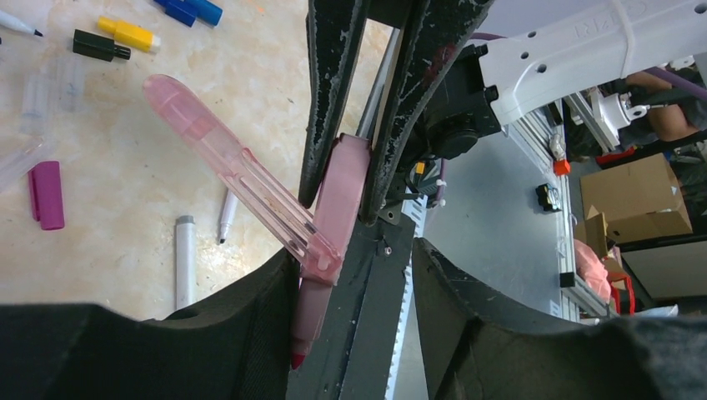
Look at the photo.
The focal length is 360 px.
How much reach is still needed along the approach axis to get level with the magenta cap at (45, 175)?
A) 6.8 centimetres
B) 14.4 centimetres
A
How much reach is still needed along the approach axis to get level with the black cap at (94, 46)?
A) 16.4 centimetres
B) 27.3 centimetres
A
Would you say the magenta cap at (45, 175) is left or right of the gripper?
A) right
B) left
B
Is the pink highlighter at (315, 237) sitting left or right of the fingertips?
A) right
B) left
B
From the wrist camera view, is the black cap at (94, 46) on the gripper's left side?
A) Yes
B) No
A
